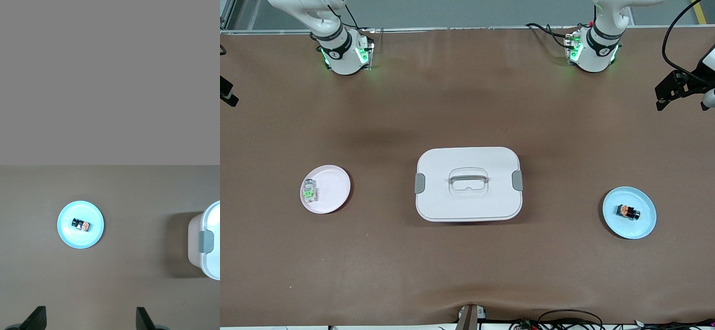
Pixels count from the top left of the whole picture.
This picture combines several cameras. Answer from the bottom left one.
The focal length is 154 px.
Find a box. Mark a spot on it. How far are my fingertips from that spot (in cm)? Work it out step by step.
Where the fingertips would meet: at (91, 315), depth ≈ 16.4 cm
Box: at (210, 239), depth ≈ 44.7 cm
Ahead = object depth - fingertip depth = 44.7 - 16.4 = 28.3 cm
Right of the fingertips ≈ 33.5 cm
Down from the fingertips ≈ -11.3 cm
Distance = √(ahead² + right² + down²) = √(28.3² + 33.5² + (-11.3)²) = 45.3 cm
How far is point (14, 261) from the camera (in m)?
0.656
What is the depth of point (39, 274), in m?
0.655
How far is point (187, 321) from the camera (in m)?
0.638
